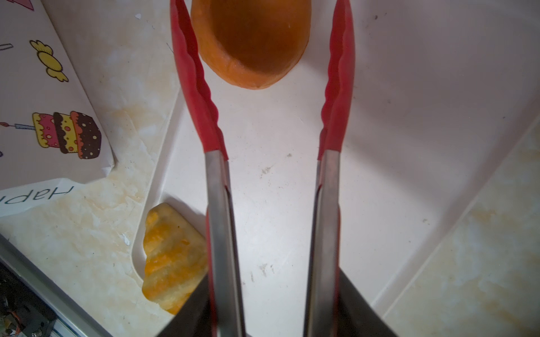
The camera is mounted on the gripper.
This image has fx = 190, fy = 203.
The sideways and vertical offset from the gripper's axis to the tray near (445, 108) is 14.0cm right and 5.8cm up.
